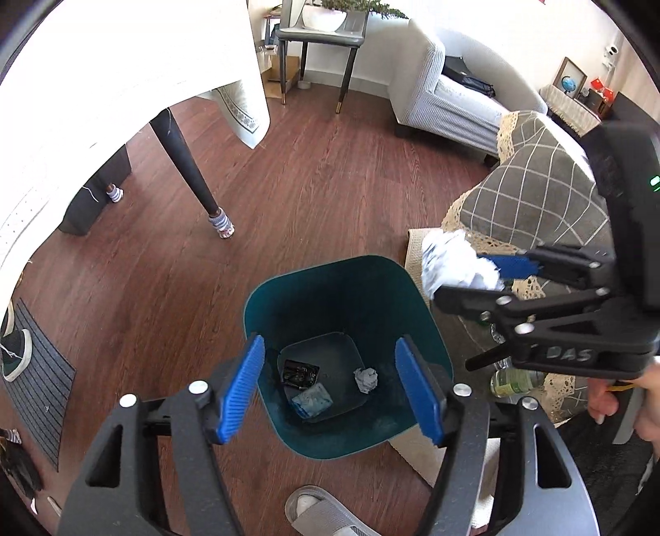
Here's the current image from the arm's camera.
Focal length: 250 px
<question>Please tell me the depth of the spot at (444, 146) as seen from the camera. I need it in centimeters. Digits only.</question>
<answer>111.8</answer>
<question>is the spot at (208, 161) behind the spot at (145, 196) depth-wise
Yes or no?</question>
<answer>Yes</answer>
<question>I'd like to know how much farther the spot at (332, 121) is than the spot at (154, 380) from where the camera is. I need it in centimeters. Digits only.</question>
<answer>62.2</answer>
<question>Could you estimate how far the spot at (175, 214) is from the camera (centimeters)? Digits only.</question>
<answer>67.8</answer>
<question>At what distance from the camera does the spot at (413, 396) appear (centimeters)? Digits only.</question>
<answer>9.0</answer>
